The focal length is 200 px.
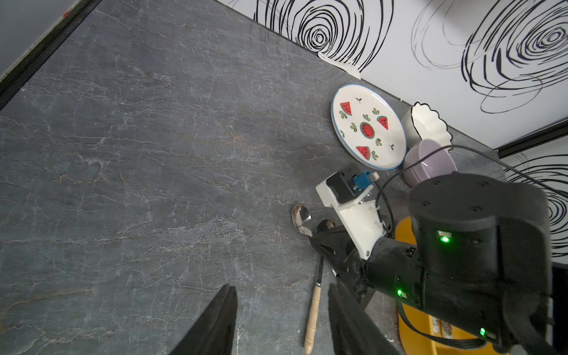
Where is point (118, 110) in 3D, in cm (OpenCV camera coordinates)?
(-23.0, -9.2, 28.0)

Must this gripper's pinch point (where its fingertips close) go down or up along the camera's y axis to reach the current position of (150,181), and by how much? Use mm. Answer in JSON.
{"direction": "up", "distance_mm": 49}

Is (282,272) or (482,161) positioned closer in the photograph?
(282,272)

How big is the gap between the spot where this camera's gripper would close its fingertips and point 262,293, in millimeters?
198

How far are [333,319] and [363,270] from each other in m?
0.153

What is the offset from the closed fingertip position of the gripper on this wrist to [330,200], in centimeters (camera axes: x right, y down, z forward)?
(5.5, -2.8, 13.3)

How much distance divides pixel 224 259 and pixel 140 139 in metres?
0.195

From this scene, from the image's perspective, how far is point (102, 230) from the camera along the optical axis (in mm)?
230

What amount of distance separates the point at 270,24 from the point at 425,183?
499 millimetres

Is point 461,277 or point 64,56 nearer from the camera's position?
point 461,277

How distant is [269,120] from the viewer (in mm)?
370

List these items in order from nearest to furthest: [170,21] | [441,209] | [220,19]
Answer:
[441,209] → [170,21] → [220,19]

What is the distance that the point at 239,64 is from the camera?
0.389 meters

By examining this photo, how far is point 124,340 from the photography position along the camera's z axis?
206mm

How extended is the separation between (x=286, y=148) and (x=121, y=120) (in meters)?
0.249

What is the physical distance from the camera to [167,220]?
25.7 centimetres

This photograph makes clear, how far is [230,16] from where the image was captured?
42.5 centimetres

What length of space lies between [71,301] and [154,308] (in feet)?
0.252

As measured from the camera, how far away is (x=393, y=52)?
502mm

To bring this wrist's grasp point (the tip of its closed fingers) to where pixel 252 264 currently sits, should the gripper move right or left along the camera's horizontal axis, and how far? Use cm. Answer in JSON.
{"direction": "left", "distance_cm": 4.0}

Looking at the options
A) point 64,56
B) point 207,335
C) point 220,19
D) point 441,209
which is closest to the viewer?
point 207,335

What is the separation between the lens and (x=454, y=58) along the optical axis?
1.620 feet

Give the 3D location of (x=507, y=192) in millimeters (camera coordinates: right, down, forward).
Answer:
(143, 8, 125)

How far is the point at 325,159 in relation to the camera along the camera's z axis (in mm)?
388

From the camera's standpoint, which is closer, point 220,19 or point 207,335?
point 207,335

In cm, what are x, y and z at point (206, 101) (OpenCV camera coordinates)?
(-12.8, -12.5, 33.6)

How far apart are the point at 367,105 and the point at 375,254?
378mm
